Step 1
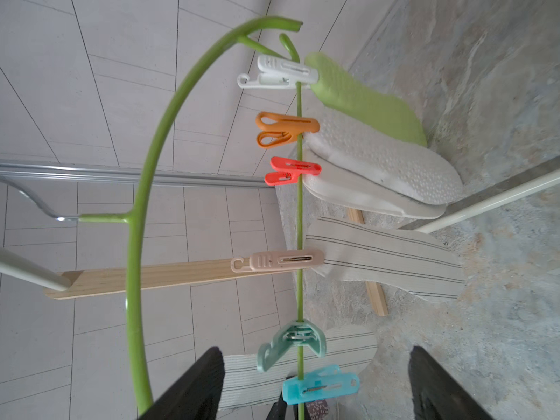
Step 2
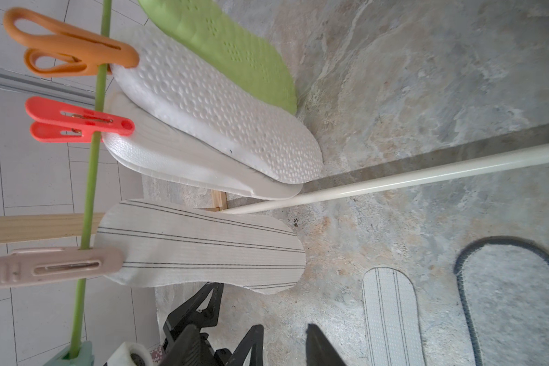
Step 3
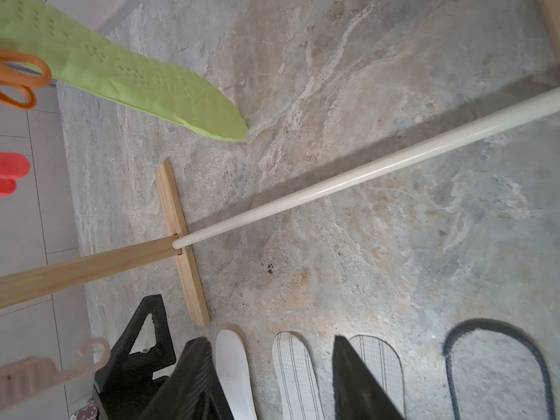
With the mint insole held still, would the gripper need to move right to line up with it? no
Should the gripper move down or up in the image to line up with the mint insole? up
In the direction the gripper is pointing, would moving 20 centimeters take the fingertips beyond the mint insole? yes
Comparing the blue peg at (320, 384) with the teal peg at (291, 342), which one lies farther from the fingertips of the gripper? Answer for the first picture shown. blue peg
